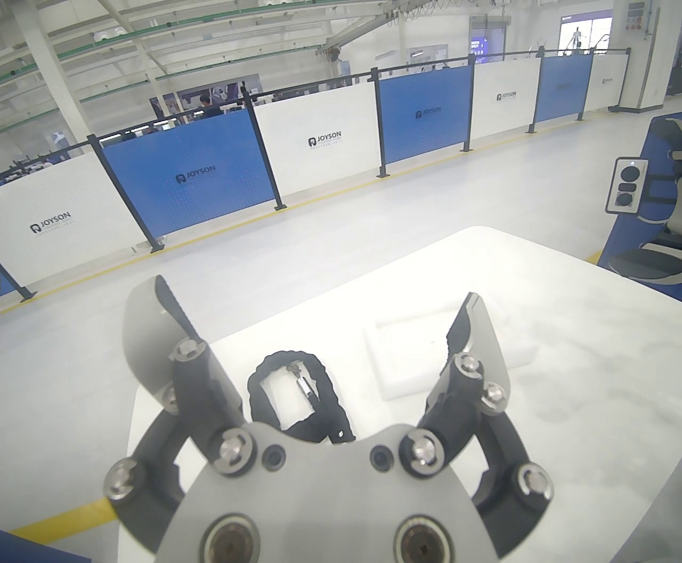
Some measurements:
Which has the larger depth value, point 446,13 or point 133,146?
A: point 446,13 B: point 133,146
A
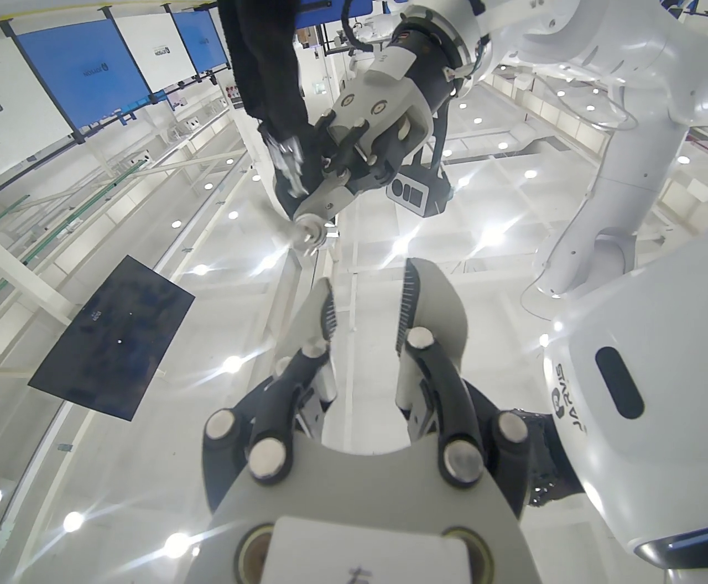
Which has the larger depth value, point 206,288 or point 640,344?
A: point 640,344 B: point 206,288
B
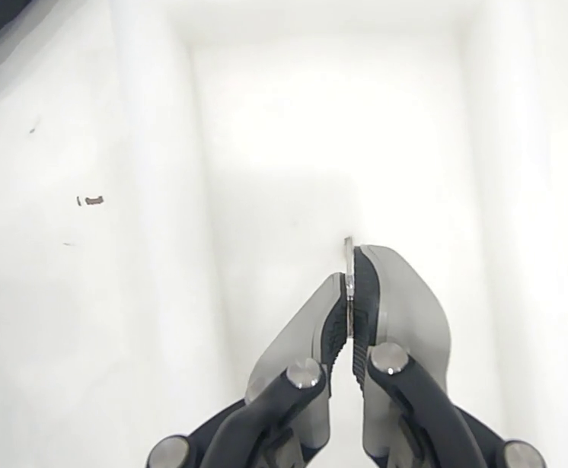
Which has the larger depth value, point 539,272 or point 271,5?
A: point 271,5 B: point 539,272
A
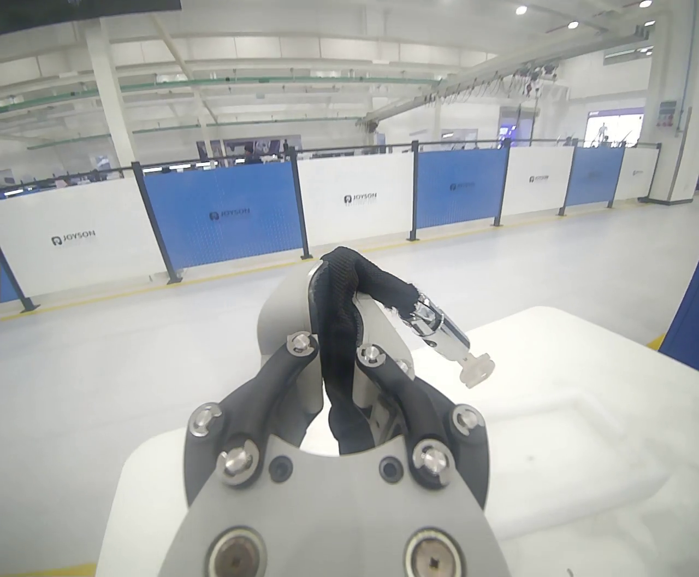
Which has the larger depth value, point 520,386 or point 240,262?
A: point 240,262 B: point 520,386
A
